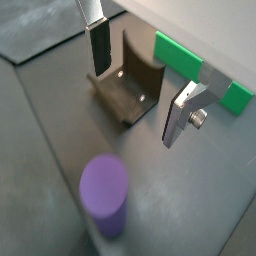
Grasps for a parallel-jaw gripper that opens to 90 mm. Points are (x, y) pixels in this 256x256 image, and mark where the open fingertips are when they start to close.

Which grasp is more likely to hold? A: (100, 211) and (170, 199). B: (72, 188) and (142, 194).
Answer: B

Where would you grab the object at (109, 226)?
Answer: [[77, 211], [134, 181]]

